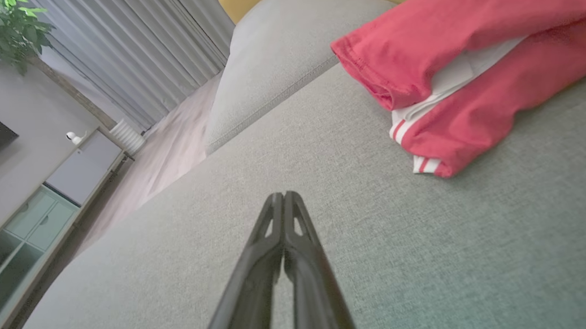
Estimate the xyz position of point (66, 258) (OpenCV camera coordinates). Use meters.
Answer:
(-1.722, 0.717, 1.968)

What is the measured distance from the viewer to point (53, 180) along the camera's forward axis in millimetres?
2060

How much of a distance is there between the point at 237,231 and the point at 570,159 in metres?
0.230

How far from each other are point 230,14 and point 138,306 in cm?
288.6

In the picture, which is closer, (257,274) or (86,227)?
(257,274)

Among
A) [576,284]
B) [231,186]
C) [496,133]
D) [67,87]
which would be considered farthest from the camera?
[67,87]

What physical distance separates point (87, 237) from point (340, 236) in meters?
2.471

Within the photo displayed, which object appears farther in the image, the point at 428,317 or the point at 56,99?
the point at 56,99

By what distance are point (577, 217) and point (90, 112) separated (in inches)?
151.74

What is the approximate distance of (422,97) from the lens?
0.197 meters

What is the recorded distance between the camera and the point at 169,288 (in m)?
0.252

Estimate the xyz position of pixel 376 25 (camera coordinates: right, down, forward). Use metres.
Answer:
(0.072, -0.120, 0.249)

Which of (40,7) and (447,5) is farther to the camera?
(40,7)

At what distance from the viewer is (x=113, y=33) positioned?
3293mm

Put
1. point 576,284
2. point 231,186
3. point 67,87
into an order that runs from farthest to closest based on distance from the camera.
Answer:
point 67,87, point 231,186, point 576,284

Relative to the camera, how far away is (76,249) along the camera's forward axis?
199.5cm

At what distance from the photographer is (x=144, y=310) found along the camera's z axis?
25.2cm

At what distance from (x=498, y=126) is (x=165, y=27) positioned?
3.926 metres

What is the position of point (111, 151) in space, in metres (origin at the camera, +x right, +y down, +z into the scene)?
(-1.863, -0.135, 2.753)

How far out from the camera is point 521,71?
0.164m

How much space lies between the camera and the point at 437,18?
0.658 feet

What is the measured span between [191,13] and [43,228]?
2729 mm

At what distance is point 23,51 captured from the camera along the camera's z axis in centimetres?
261.2
